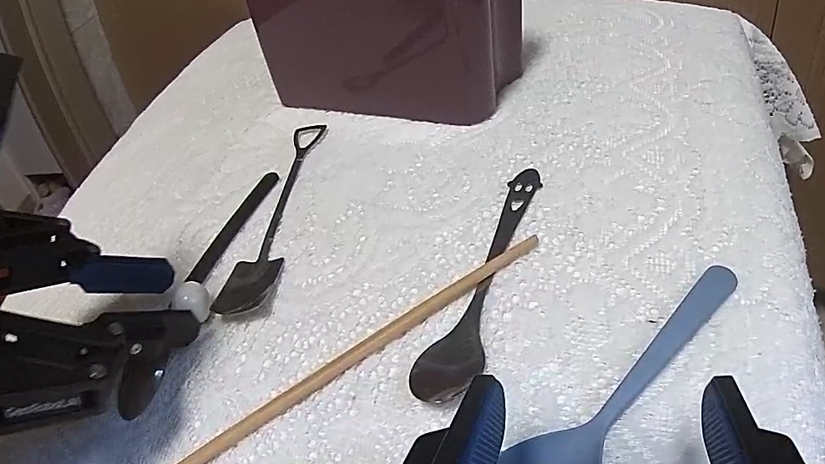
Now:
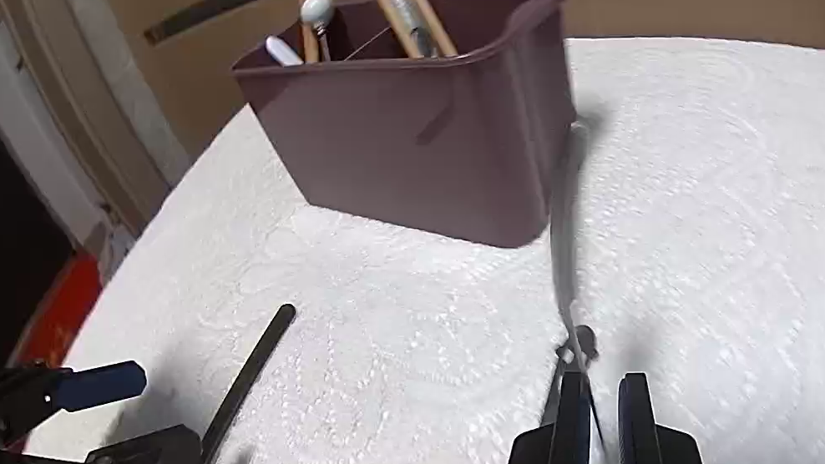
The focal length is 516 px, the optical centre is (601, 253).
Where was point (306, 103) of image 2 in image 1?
[314, 5]
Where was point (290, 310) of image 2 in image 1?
[273, 177]
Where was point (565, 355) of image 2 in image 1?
[515, 187]
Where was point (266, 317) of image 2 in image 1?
[249, 185]
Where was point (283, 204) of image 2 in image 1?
[259, 108]
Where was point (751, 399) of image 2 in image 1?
[662, 215]
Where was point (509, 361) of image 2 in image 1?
[468, 195]
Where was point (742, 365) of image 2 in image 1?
[653, 195]
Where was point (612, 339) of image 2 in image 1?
[550, 178]
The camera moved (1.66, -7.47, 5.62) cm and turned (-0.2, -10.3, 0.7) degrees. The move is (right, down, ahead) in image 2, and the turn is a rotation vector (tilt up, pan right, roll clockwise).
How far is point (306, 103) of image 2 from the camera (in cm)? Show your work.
Match in image 1: (314, 5)
Lens distortion: too large to triangulate
Depth by eye ~ 21.5 cm
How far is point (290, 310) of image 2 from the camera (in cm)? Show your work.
Match in image 1: (273, 177)
Lens distortion: too large to triangulate
Depth by eye ~ 23.6 cm
